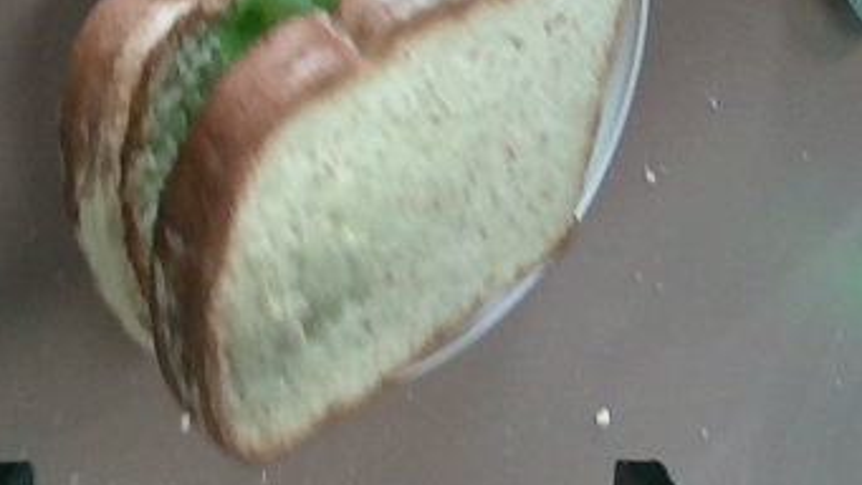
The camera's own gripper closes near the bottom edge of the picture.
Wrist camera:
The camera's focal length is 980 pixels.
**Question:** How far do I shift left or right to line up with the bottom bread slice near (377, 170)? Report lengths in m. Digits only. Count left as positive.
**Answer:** -0.008

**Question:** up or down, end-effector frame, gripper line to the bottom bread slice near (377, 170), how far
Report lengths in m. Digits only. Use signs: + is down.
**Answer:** -0.047

